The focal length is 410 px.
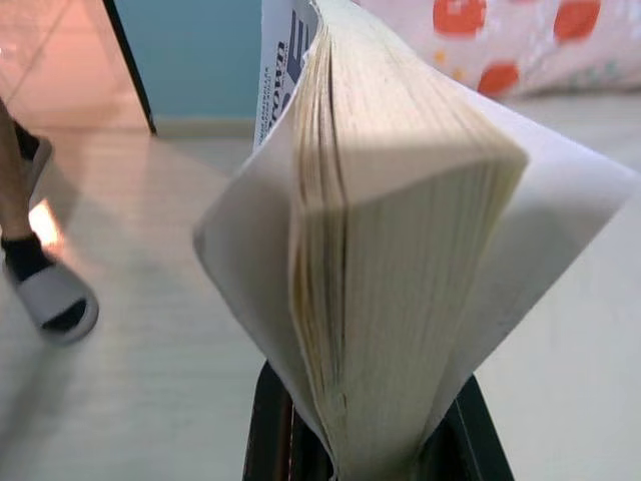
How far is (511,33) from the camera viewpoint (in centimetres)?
52.9

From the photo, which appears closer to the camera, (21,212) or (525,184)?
(525,184)

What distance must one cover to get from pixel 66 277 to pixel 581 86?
1.008m

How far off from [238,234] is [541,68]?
621 millimetres

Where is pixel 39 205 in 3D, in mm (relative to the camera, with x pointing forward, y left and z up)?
(1024, 704, 68)

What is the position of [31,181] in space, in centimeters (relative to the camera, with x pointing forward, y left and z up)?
(104.8, 74.0, 13.1)

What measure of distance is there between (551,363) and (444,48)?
39.2cm

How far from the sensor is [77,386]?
2.609ft

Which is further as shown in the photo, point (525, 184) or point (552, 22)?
point (552, 22)

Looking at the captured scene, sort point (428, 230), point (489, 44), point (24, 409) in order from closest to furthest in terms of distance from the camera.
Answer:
point (428, 230) → point (489, 44) → point (24, 409)

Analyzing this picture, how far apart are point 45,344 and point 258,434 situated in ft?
3.161

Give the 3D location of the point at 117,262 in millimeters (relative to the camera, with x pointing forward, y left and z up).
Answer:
(944, 468, -67)

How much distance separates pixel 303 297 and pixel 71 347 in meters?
0.945

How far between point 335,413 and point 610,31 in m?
0.672

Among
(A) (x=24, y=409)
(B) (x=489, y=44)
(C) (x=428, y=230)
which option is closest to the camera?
(C) (x=428, y=230)

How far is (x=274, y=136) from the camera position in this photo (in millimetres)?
68

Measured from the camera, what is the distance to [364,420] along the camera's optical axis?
63mm

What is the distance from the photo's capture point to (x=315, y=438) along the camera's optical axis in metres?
0.066

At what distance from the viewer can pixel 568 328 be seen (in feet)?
1.200

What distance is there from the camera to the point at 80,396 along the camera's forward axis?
30.97 inches

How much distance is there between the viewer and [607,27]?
53.5 centimetres

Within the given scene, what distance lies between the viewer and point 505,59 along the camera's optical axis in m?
0.538

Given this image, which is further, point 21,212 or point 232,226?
point 21,212
